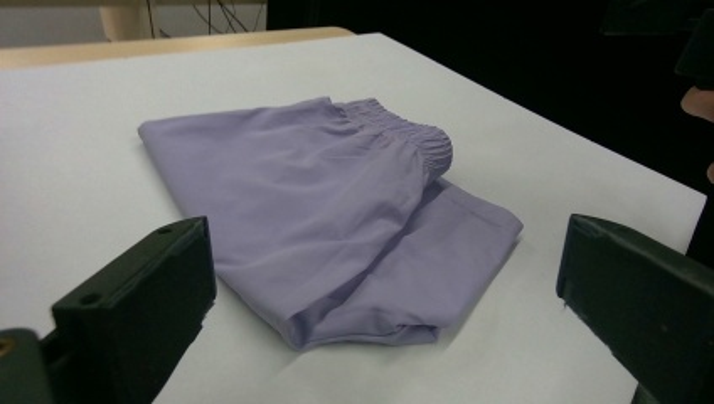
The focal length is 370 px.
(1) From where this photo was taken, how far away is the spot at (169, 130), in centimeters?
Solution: 27.1cm
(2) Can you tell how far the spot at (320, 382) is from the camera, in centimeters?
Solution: 17.9cm
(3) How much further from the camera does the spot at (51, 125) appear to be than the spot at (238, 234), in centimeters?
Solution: 5.5cm
